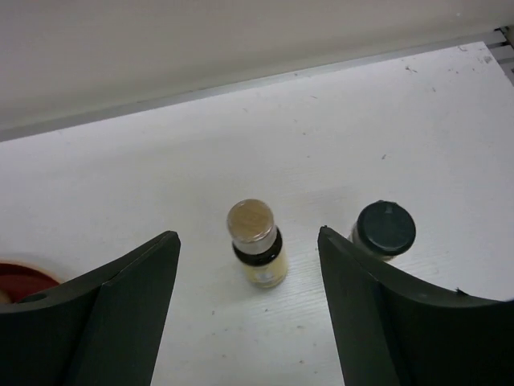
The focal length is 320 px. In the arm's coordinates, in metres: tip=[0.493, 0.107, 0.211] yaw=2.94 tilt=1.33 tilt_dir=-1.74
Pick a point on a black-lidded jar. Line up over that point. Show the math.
Black-lidded jar: pixel (384, 228)
Where the gripper would land: (274, 296)
Error right in the image: about 0.086 m
Error up in the image: about 0.029 m
Image right, in the arm's axes = (cos(yaw), sin(yaw)) = (cos(2.94), sin(2.94)) = (-0.980, 0.200)
Image up, in the arm's axes = (-sin(yaw), cos(yaw)) = (-0.200, -0.980)
Move = error right * image right + error up * image up = 0.086 * (-0.980, 0.200) + 0.029 * (-0.200, -0.980) = (-0.090, -0.011) m
Target = tip + move = (0.493, 0.107) + (-0.090, -0.011) = (0.403, 0.096) m
Distance to move = sqrt((-0.090)^2 + (-0.011)^2) = 0.091 m
Lined up already (within 0.02 m)? 0.091 >= 0.02, so no
